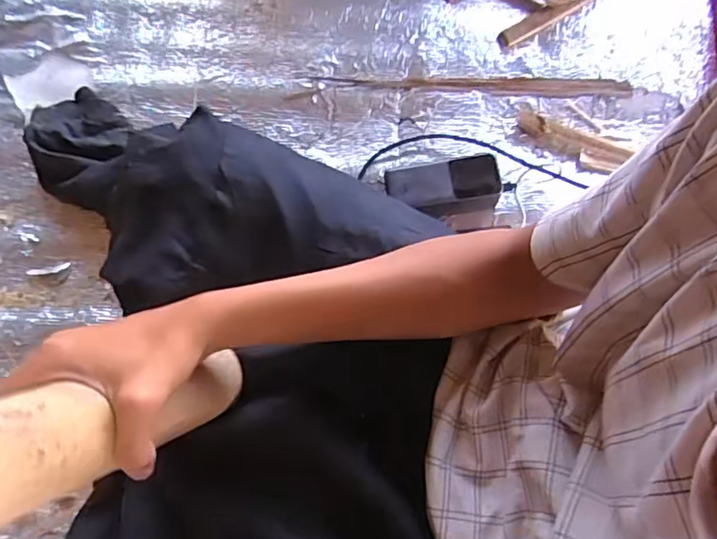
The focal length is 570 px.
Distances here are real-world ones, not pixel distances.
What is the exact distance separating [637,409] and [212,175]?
379 mm

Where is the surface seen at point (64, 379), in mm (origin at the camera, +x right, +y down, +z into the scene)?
(-187, 70, 363)

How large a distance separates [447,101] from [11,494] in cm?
60.7

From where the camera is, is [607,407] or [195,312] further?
[195,312]

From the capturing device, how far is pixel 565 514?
0.38 metres

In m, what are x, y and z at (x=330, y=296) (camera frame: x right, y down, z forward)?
(-0.021, 0.020, 0.433)

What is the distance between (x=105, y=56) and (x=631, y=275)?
2.246 feet

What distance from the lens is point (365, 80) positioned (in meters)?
0.72

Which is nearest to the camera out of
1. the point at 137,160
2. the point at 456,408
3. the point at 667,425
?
the point at 667,425

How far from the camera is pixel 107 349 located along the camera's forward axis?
1.220 ft

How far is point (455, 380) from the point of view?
485 mm

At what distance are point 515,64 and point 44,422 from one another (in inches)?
25.56

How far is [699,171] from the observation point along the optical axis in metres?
0.28

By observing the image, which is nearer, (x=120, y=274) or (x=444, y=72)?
(x=120, y=274)

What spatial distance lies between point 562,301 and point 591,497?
0.16 metres

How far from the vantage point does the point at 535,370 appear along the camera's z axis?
0.47 meters

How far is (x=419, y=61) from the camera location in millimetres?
725

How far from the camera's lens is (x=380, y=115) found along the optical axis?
0.72 metres

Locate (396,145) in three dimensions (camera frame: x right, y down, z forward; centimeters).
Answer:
(4.8, -15.4, 70.6)

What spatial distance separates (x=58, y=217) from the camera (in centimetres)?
68.4

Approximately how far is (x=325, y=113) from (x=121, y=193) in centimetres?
29.0

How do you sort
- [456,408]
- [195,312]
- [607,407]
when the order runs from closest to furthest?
[607,407], [195,312], [456,408]

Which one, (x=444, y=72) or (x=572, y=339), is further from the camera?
(x=444, y=72)
